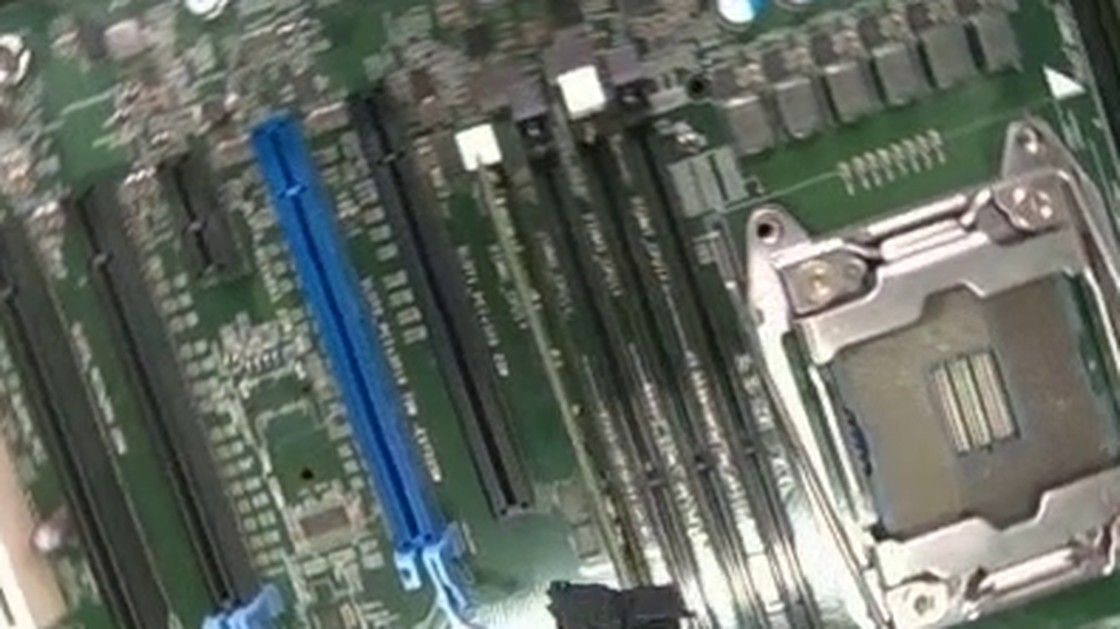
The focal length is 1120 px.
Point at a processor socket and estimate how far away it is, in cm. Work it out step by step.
Location: (976, 389)
Edges: (913, 209), (1044, 592)
Size in pixels = sqrt((1044 - 913)^2 + (592 - 209)^2) = 405 px
True size: about 8.3 cm
Depth = focal length * true size / size in pixels = 1120 * 8.3 / 405 = 23.0 cm
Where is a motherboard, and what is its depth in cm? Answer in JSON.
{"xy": [766, 185], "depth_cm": 22.9}
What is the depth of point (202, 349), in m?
0.232
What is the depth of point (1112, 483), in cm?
22.7
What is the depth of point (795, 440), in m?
0.219
